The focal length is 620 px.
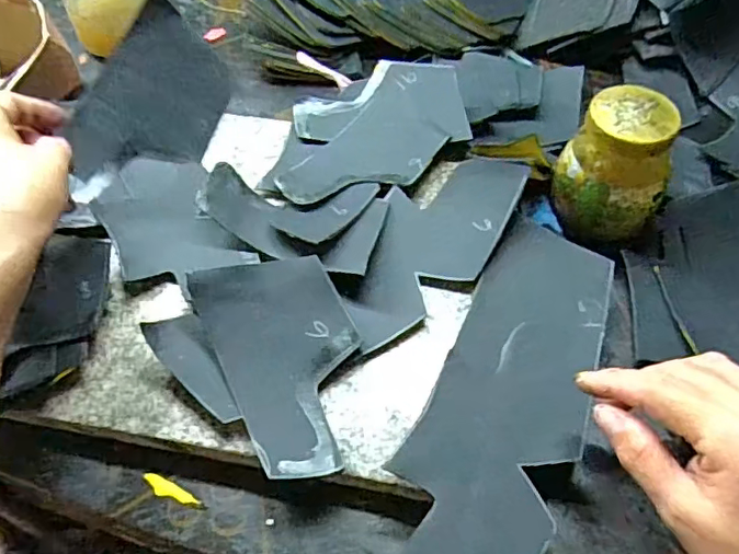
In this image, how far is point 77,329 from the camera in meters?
0.37

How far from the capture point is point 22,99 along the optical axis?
0.36m

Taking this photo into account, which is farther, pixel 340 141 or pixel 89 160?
pixel 340 141

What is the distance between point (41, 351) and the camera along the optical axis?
35.4 centimetres

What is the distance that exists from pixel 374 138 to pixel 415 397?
21.3 centimetres

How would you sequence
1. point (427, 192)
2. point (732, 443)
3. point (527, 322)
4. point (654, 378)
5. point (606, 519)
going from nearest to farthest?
point (732, 443) < point (654, 378) < point (606, 519) < point (527, 322) < point (427, 192)

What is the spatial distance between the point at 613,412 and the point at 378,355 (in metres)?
0.14

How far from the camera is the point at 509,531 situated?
30.4 cm

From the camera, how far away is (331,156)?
463mm

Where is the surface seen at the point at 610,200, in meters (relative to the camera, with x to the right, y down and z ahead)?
(0.157, -0.050, 0.405)

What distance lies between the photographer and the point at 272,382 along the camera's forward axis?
34.8cm

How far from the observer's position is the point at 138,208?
17.03 inches

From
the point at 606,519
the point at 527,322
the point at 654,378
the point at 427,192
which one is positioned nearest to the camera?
the point at 654,378

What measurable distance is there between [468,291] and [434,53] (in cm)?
28.8

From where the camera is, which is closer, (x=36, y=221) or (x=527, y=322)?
(x=36, y=221)

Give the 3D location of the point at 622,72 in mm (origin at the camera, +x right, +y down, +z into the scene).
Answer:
(228, -185, 561)

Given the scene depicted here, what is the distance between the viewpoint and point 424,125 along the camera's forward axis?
1.554 ft

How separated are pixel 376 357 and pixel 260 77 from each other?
0.33m

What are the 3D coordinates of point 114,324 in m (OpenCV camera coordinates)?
(-0.158, 0.030, 0.384)

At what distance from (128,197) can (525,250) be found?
0.28 meters

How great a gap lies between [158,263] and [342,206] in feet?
0.42

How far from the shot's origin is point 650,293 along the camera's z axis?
405 millimetres

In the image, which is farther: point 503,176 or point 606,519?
point 503,176
